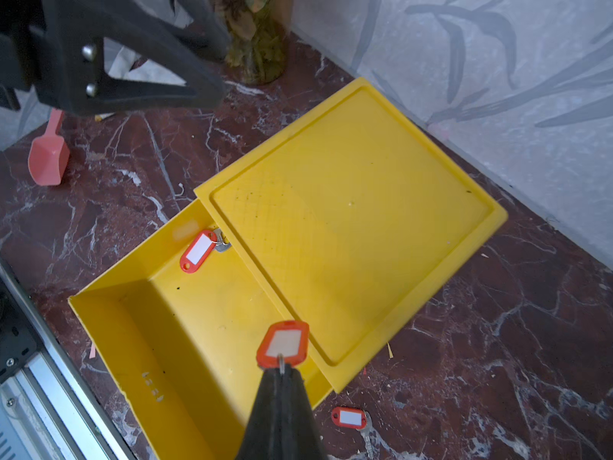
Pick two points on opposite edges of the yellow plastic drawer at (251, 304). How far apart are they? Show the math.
Physical size ≈ 32.3 cm
Edges: (131, 409), (435, 144)
Apparent size = √((435 - 131)² + (409 - 144)²) = 403 px
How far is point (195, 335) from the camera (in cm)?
25.8
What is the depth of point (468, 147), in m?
0.518
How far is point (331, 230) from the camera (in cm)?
21.8
